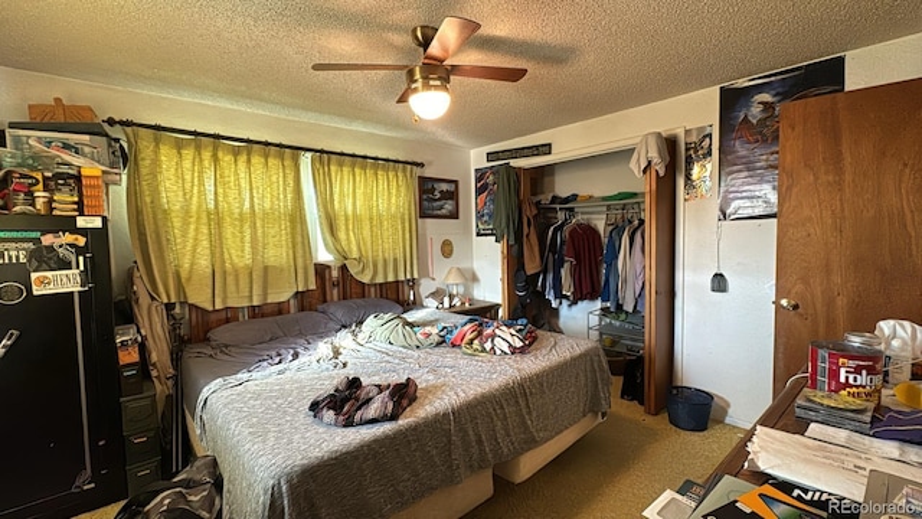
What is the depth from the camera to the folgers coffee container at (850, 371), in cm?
96.1
